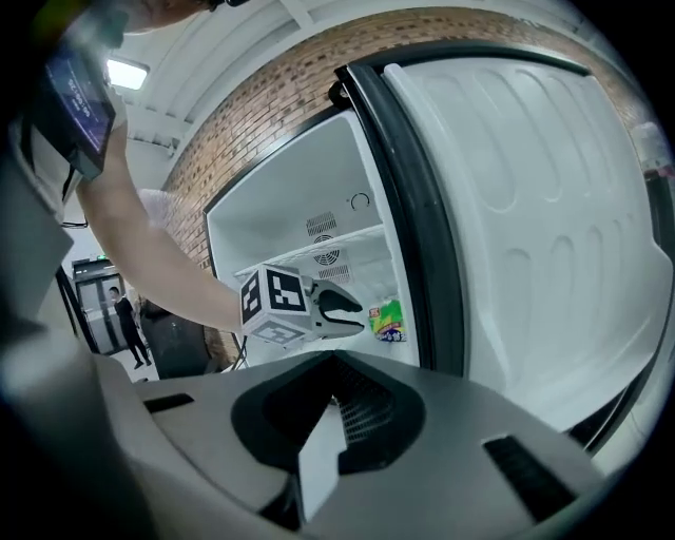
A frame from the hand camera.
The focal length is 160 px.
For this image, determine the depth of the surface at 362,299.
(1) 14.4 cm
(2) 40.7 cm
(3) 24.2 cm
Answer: 2
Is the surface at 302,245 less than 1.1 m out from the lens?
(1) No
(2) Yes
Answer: 2
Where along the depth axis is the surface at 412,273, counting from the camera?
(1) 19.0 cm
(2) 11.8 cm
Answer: 2
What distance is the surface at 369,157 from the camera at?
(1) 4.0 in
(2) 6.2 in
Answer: 2
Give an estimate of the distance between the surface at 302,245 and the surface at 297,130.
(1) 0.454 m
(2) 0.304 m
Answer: 2
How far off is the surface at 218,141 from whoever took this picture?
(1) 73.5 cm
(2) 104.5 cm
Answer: 1
